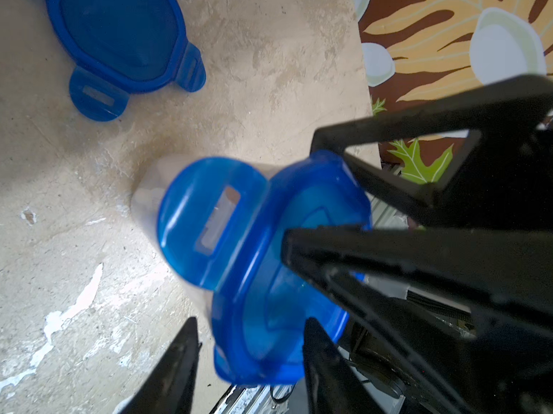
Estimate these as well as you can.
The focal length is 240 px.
I'm trying to aim at the blue lid at 118,25 — tell me the sideways and up/down shift. No need to be exact.
Answer: Move the gripper 0.09 meters left and 0.11 meters up.
how far forward along the approach axis is the blue lid at 118,25 relative to the finger tips
No need to be exact.
Answer: 0.13 meters more.
